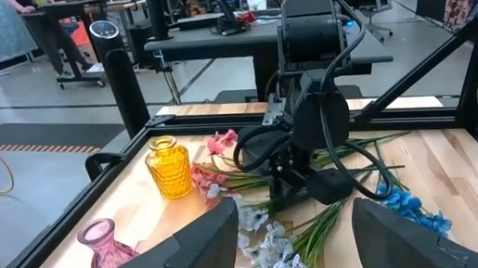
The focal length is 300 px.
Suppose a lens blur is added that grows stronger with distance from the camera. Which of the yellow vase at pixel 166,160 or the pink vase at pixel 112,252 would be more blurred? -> the yellow vase
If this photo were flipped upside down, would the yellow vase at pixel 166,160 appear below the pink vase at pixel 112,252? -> yes
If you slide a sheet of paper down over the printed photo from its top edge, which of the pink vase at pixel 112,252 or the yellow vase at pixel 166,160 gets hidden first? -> the yellow vase
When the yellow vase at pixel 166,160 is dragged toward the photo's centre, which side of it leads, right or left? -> right
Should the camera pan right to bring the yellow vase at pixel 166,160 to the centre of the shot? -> no
